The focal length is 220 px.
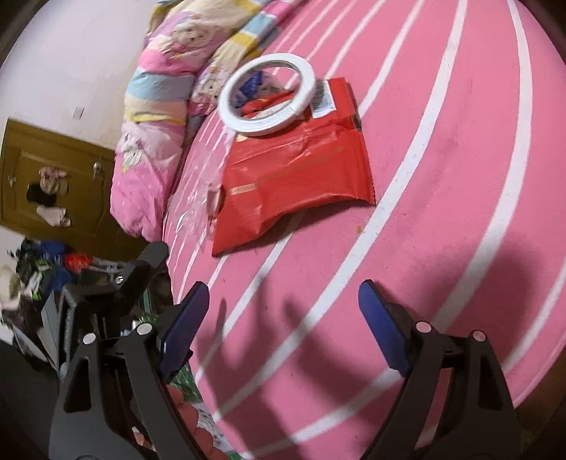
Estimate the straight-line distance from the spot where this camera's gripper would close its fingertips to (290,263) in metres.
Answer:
0.045

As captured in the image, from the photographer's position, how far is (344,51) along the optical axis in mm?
184

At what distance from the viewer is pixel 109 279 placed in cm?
122.1

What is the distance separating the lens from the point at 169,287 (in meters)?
1.585

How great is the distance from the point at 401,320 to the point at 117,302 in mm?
144

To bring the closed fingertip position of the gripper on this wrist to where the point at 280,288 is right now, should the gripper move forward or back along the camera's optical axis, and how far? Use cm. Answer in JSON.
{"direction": "forward", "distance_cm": 4.5}

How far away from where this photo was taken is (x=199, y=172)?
15.39 inches

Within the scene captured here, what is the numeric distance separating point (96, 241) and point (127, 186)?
1426 millimetres

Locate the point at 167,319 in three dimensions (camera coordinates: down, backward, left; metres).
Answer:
(0.039, -0.077, 0.049)

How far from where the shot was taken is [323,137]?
0.530 feet

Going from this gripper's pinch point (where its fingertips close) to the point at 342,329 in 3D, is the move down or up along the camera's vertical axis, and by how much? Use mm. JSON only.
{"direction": "down", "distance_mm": 30}

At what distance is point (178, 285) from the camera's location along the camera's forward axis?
34.5cm

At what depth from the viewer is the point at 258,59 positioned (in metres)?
0.188

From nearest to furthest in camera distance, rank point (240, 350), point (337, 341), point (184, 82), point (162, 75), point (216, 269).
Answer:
point (337, 341)
point (240, 350)
point (216, 269)
point (162, 75)
point (184, 82)

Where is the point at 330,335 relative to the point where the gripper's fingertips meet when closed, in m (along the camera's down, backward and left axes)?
(0.036, -0.002, -0.031)

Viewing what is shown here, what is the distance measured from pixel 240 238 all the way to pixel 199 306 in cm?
10.2

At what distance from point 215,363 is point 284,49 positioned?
0.494 meters

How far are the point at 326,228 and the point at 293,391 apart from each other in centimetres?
13.3

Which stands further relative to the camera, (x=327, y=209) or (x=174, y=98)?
(x=174, y=98)

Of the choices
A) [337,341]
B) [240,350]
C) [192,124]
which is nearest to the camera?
[337,341]

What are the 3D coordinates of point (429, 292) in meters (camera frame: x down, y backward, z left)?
(0.035, -0.094, -0.079)

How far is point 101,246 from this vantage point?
1.365 metres

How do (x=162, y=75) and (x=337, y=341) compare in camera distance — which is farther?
(x=162, y=75)

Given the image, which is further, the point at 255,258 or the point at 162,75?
the point at 162,75

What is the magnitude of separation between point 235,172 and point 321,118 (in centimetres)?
9.3

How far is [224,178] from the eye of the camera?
20.9cm

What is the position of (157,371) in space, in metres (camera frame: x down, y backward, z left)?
(0.050, -0.054, 0.043)
